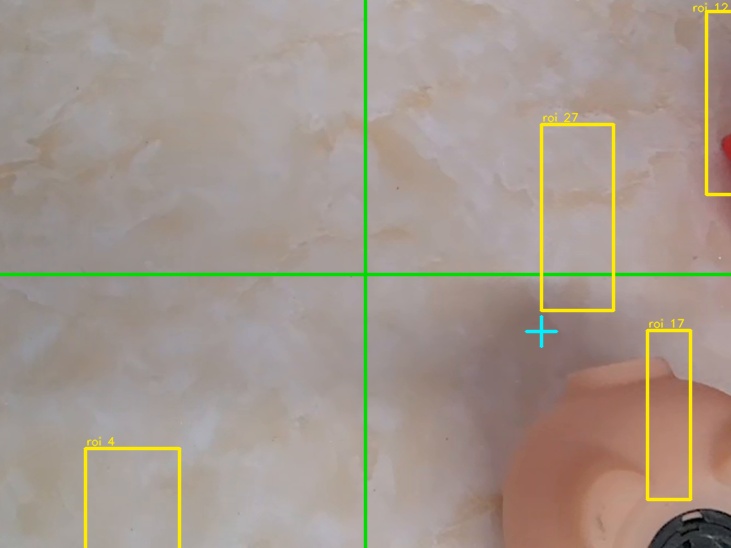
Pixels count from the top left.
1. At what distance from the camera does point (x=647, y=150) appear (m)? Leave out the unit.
0.376
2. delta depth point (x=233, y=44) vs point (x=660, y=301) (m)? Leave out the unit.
0.063
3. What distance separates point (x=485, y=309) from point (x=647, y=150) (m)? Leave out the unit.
0.119
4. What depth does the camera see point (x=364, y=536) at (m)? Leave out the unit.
0.304
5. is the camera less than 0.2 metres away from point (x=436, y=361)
no
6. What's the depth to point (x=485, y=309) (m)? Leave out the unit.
0.344
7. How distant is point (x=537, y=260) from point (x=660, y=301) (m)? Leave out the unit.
0.062
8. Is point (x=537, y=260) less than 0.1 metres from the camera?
no
